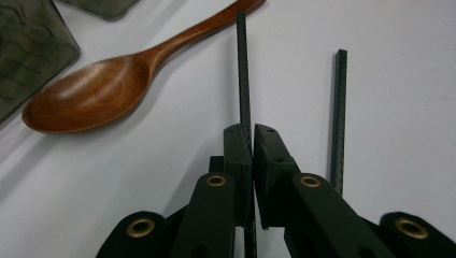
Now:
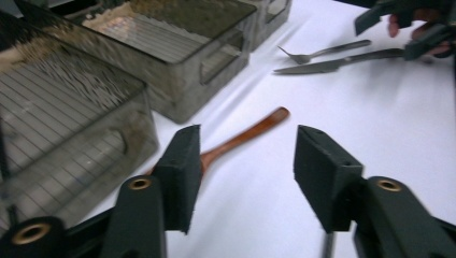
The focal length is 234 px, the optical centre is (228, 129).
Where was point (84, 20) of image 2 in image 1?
out of view
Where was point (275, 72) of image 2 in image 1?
out of view
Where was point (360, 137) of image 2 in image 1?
[362, 18]
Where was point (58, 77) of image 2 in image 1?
out of view
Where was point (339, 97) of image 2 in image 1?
out of view
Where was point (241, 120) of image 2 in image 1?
[201, 9]
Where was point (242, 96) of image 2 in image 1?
out of view
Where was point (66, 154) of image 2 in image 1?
out of view
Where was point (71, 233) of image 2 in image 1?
on the gripper
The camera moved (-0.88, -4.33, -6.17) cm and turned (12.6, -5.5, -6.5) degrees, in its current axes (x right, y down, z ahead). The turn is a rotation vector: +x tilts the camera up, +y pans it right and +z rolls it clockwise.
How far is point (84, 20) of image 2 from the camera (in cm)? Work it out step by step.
Same point in image 1: out of view, so can't triangulate
Depth ≈ 35.6 cm
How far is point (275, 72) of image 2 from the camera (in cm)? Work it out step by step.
Same point in image 1: out of view, so can't triangulate
Depth ≈ 32.1 cm
